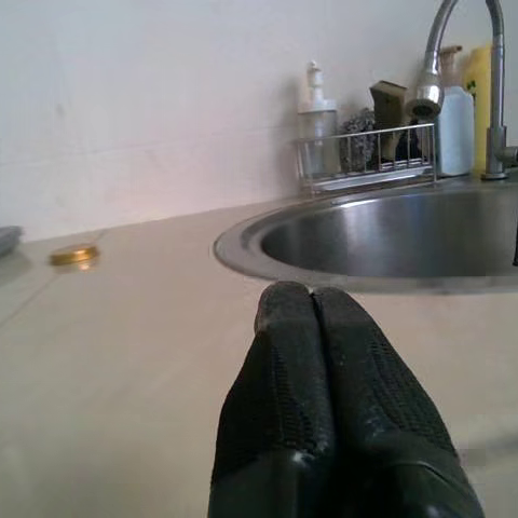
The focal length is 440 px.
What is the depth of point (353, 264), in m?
0.617
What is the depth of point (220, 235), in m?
0.492
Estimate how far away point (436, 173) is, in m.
0.676
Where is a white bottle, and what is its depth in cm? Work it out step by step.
Location: (454, 123)
Edges: (455, 46), (455, 175)
Apparent size = 175 − 46 = 129 px
Actual size ≈ 18.8 cm
Depth = focal length × actual size ÷ apparent size = 440 × 18.8 ÷ 129 = 64.1 cm
